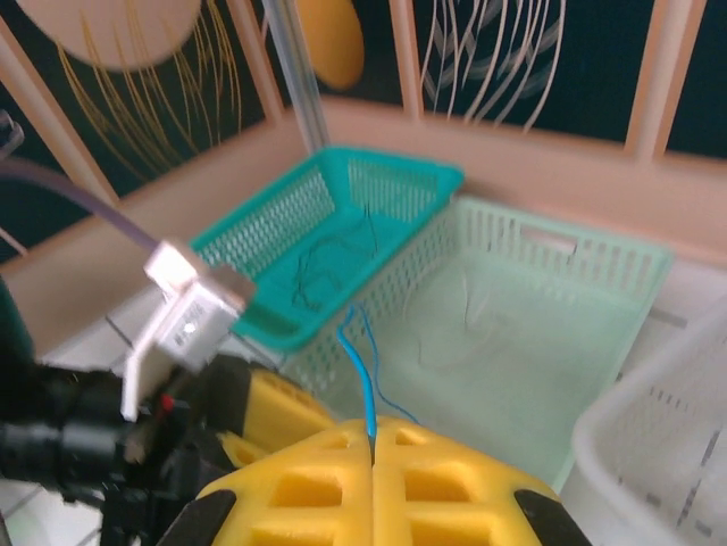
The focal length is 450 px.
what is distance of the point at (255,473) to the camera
6.8 cm
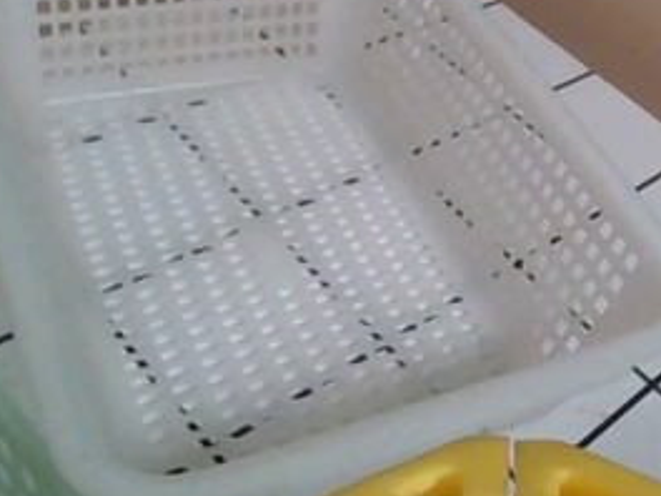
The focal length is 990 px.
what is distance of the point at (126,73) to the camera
59.3 cm
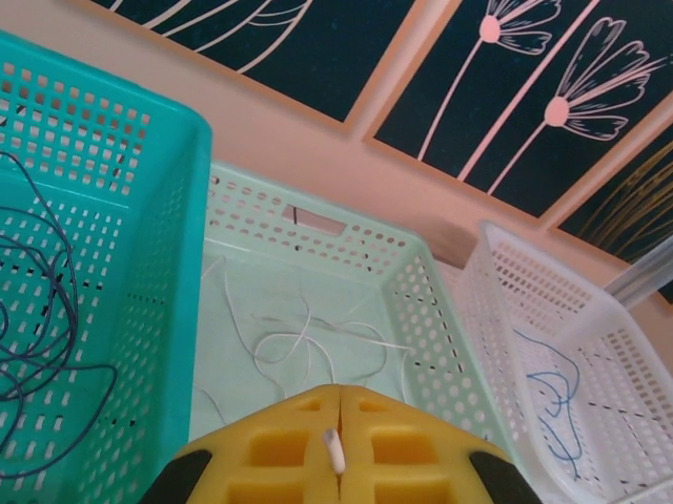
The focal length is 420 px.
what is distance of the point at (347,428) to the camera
7.1 cm
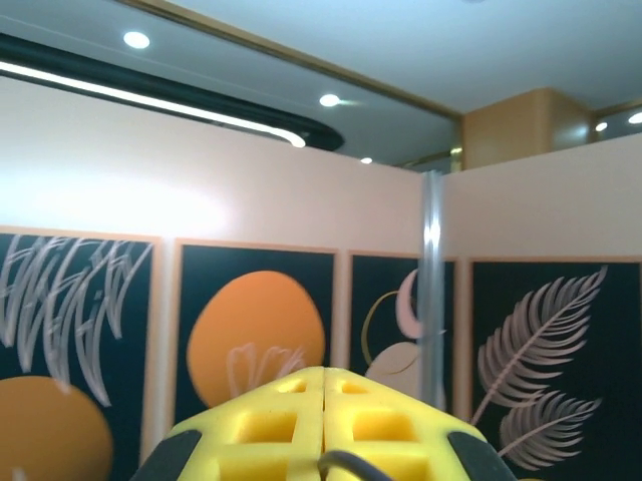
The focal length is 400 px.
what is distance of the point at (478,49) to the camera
254.6 cm
